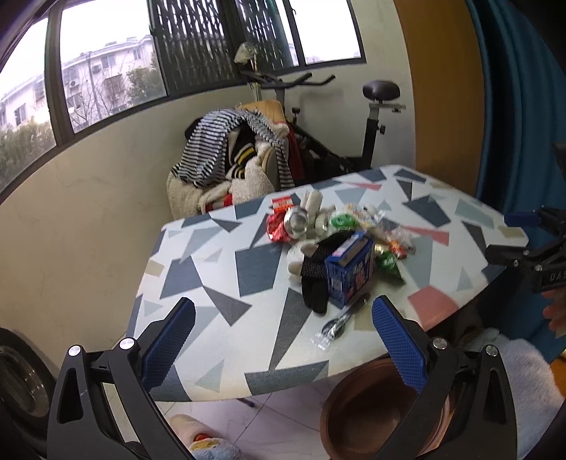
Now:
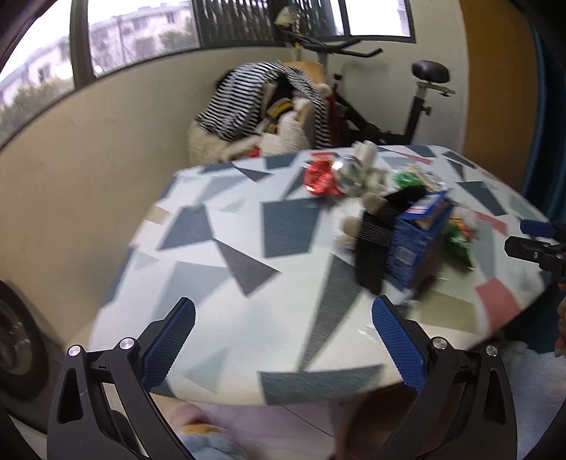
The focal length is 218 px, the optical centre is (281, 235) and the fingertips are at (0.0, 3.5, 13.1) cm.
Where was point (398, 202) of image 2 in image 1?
[330, 245]
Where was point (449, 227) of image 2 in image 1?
[379, 253]
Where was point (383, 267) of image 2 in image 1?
[326, 293]
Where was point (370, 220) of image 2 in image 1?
[310, 261]
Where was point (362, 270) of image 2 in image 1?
[307, 298]
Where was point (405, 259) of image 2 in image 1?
[337, 287]
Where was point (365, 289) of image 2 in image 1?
[313, 311]
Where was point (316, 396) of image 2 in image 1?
[284, 386]
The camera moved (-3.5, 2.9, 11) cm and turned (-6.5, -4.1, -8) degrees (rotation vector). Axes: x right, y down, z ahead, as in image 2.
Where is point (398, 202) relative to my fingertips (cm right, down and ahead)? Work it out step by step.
Match in image 1: (330, 245)
Lens distortion: too large to triangulate
Depth by eye ≈ 22.5 cm
Right of the camera ≈ 13.6 cm
Down from the camera ≈ -3.7 cm
From the fingertips = (right, down, depth) - fingertips = (13.6, -3.7, 22.5) - (0.0, 3.5, 13.1) = (13.6, -7.2, 9.4) cm
Between the fingers? no
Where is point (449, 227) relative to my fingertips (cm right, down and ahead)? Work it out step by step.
Match in image 1: (379, 253)
Lens distortion: too large to triangulate
Depth by eye ≈ 23.3 cm
Right of the camera ≈ 23.0 cm
Down from the camera ≈ -1.1 cm
From the fingertips = (right, down, depth) - fingertips = (23.0, -1.1, 23.3) - (0.0, 3.5, 13.1) = (23.0, -4.6, 10.2) cm
Between the fingers? no
